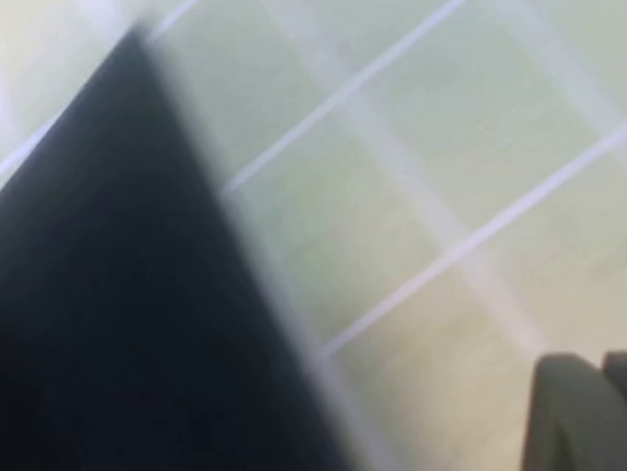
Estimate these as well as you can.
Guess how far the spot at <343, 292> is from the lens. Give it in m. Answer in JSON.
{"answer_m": 0.220}
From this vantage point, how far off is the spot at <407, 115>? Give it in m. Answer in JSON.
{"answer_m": 0.226}
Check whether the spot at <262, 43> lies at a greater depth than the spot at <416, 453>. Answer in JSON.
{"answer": true}
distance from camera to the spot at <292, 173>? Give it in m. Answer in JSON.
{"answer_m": 0.233}
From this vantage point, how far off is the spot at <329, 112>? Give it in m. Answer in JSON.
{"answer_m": 0.234}
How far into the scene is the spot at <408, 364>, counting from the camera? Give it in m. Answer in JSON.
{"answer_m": 0.211}
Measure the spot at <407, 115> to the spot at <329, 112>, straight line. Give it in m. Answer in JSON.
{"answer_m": 0.020}
